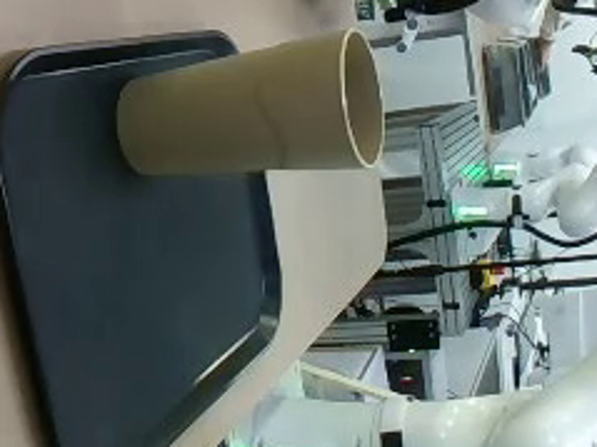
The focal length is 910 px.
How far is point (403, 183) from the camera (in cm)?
283.7
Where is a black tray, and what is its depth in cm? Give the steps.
Pixel: (143, 278)
Edge pixels: (99, 44), (179, 433)
Size in pixels = sqrt((179 - 99)**2 + (433 - 44)**2) = 397 px
Actual size ~ 26.4 cm
Depth = focal length * actual size / size in pixels = 910 * 26.4 / 397 = 60.5 cm
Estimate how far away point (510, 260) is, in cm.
274.2
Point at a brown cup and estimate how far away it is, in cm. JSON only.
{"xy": [293, 106], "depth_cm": 51.9}
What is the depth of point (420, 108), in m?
3.206
